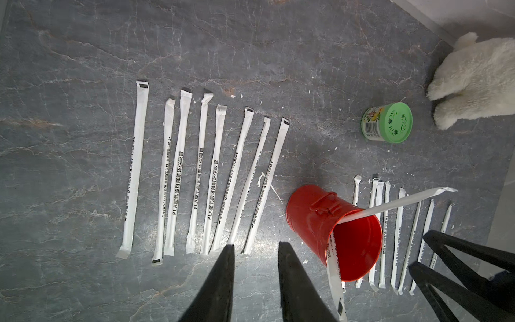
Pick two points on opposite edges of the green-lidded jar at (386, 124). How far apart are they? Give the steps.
Physical size ~ 6.2 cm
Edge pixels: (384, 105), (388, 142)
Apparent size = sqrt((388 - 384)**2 + (142 - 105)**2) = 37 px
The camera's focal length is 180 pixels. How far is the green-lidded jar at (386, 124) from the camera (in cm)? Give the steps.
Depth = focal length * physical size / apparent size = 180 * 6.2 / 37 = 30.2 cm
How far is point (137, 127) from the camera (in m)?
0.250
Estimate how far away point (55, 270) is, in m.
0.240
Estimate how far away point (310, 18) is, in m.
0.309
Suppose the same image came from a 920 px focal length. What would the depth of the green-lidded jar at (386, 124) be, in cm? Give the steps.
Depth = focal length * physical size / apparent size = 920 * 6.2 / 37 = 154.2 cm
